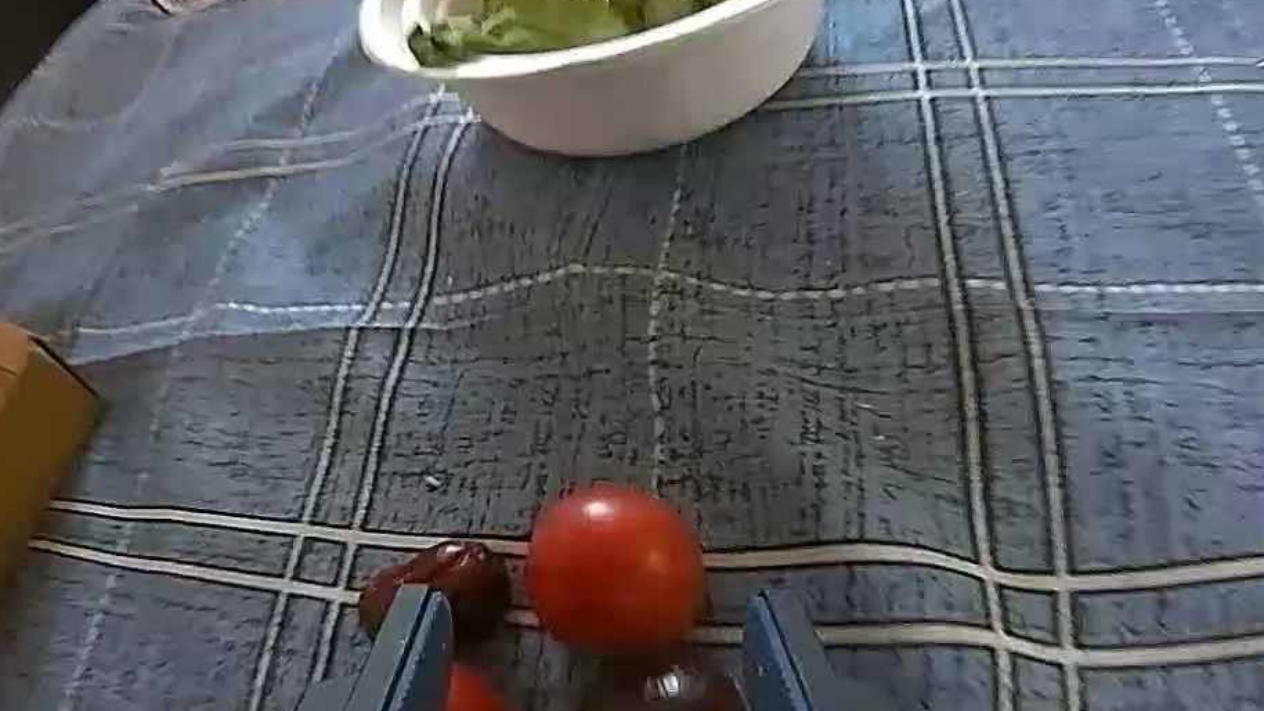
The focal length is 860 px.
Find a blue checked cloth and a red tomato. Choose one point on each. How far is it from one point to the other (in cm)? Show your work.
Blue checked cloth: at (1165, 339), depth ≈ 15.3 cm
Red tomato: at (611, 576), depth ≈ 14.0 cm
Gap across the image ≈ 12.7 cm
Depth gap = 15.3 − 14.0 = 1.3 cm
Straight-line distance = √(gap across the image² + depth gap²) = √(12.7² + 1.3²) = 12.8 cm
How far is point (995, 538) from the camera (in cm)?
14.5
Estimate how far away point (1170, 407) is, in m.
0.14
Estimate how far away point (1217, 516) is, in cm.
13.0
